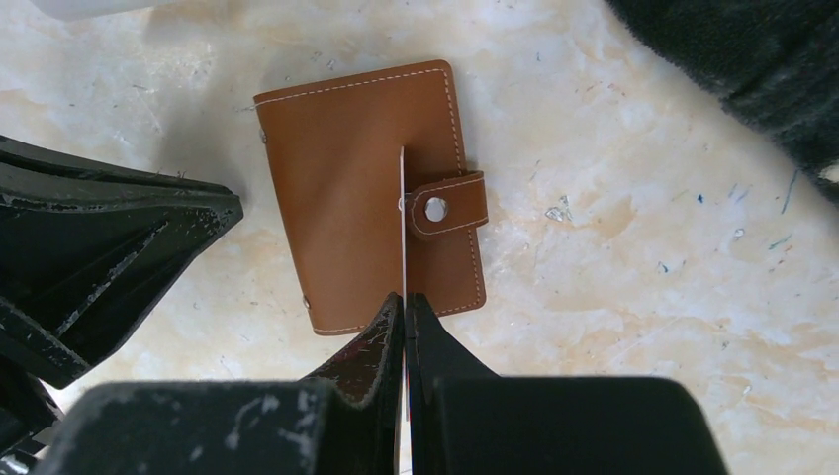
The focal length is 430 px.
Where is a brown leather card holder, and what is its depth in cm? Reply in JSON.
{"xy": [341, 123], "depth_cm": 16.5}
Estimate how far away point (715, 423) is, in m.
0.221
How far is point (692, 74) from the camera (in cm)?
13.3
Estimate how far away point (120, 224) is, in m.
0.135
